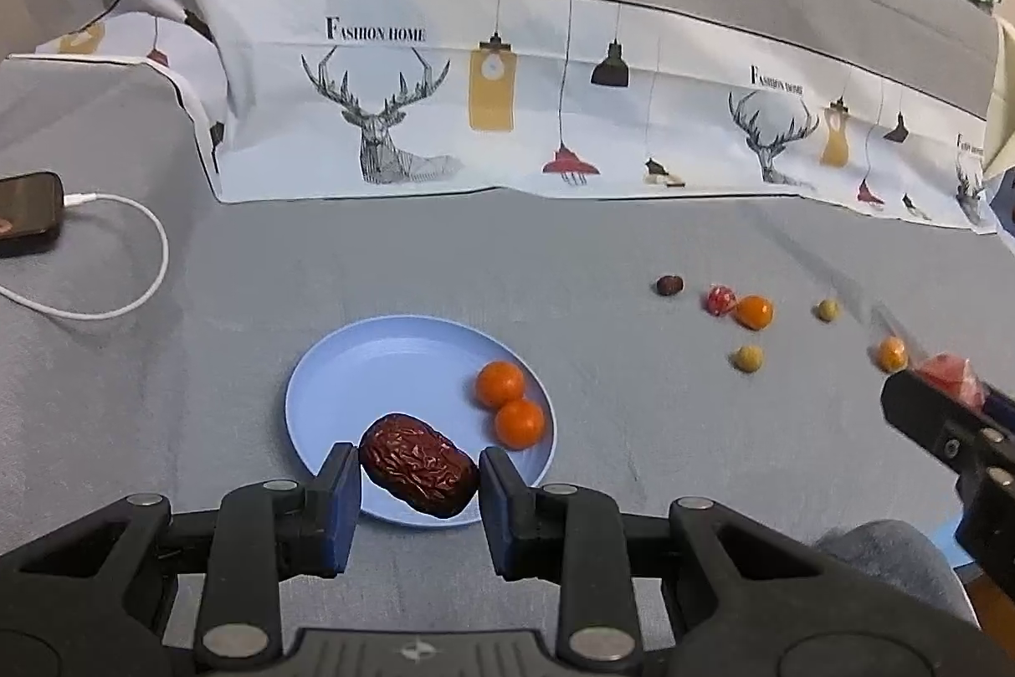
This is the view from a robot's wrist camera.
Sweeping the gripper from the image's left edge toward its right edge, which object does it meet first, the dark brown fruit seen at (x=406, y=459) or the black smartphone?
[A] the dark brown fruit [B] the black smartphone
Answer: B
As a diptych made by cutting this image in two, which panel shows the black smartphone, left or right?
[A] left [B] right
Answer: A
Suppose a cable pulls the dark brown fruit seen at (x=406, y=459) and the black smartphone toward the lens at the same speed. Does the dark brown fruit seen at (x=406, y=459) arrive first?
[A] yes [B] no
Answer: A
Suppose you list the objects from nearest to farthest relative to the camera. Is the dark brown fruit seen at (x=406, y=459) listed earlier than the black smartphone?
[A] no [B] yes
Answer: B
